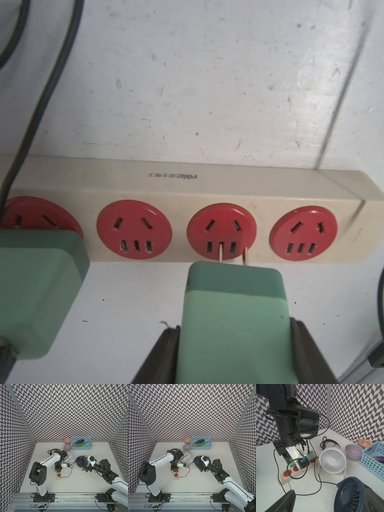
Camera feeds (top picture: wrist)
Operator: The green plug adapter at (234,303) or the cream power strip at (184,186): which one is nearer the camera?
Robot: green plug adapter
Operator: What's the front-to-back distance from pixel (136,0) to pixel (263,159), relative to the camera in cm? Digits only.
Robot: 3.7
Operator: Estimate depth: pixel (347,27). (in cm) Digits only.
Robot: 10.0
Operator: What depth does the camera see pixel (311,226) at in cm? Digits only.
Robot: 11.4
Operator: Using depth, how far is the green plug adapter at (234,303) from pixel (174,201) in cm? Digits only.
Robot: 4.8
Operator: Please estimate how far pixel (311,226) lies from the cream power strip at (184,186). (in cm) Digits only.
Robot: 6.7
